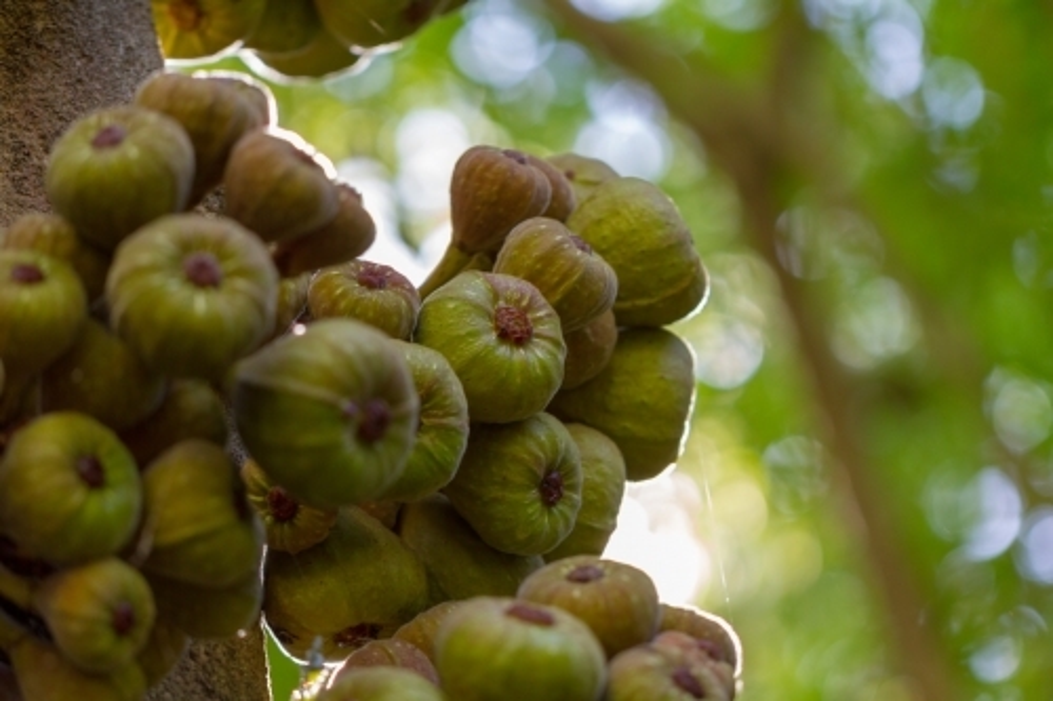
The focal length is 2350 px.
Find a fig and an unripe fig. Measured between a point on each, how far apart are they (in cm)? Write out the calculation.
Fig: pixel (327, 411), depth ≈ 45.5 cm
Unripe fig: pixel (192, 295), depth ≈ 44.7 cm
Gap across the image ≈ 3.3 cm
Depth gap = 45.5 - 44.7 = 0.8 cm
Distance = √(gap across the image² + depth gap²) = √(3.3² + 0.8²) = 3.4 cm
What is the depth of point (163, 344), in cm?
44.9
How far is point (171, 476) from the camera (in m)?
0.461
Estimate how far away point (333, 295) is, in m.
0.565
